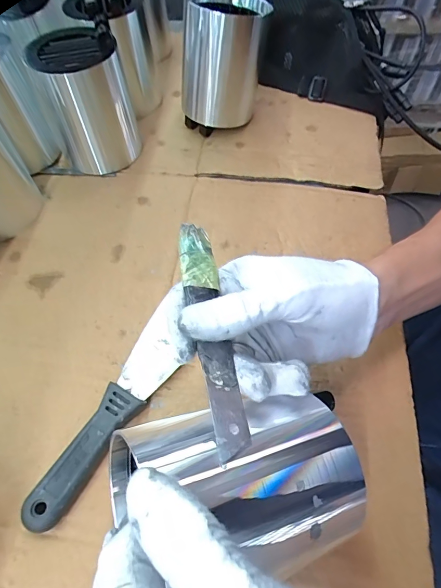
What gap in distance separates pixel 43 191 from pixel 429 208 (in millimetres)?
1620

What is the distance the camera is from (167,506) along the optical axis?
12.9 cm

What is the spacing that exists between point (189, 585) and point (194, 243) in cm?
16.7

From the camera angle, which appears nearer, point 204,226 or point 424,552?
point 424,552

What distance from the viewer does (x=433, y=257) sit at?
27.0cm

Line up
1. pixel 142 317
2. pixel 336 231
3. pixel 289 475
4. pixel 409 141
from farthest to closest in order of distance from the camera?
pixel 409 141 → pixel 336 231 → pixel 142 317 → pixel 289 475

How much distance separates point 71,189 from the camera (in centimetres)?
40.2

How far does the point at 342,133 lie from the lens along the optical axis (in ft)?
1.461

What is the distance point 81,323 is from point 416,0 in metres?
1.548

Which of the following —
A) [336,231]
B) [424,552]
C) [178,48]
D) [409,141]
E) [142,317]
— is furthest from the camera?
[409,141]

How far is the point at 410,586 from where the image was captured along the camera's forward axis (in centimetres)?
22.7

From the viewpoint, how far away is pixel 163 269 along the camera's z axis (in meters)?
0.349

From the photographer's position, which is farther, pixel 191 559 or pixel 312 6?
pixel 312 6

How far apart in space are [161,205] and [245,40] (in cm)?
19.7

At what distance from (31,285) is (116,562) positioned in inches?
10.71

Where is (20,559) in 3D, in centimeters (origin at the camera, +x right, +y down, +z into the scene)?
(-12.6, 16.6, 23.0)

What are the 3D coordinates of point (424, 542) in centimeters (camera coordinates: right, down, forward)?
(13.2, 16.1, 23.7)

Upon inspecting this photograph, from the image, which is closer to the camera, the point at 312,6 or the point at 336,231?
the point at 336,231

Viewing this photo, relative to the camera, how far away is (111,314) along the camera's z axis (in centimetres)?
32.0

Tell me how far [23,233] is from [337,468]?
13.79 inches

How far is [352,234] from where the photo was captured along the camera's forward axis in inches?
14.48

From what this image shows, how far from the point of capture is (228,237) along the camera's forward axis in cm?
36.5

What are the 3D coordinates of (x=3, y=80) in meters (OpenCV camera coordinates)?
(-0.204, -0.201, 0.344)
